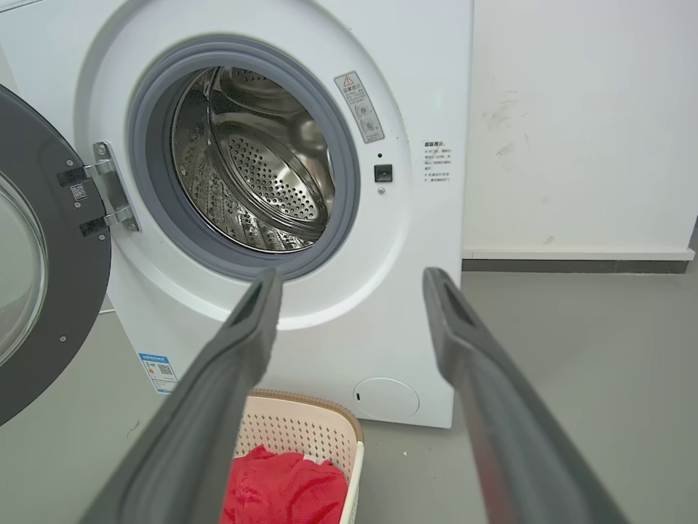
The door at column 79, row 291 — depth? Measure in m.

0.509 metres

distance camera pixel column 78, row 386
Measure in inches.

34.7 inches

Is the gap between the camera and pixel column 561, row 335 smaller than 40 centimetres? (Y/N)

N

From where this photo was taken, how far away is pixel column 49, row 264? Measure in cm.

46.9 centimetres

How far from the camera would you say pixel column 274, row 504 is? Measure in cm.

49.8 centimetres

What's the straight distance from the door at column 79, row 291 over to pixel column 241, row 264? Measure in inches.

9.1 inches

